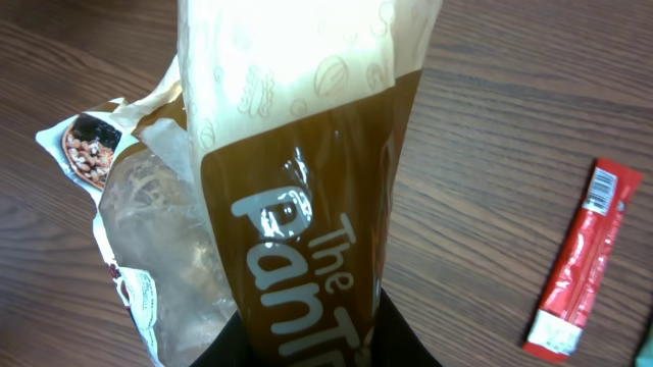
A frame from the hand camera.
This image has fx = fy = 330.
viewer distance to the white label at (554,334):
24 centimetres
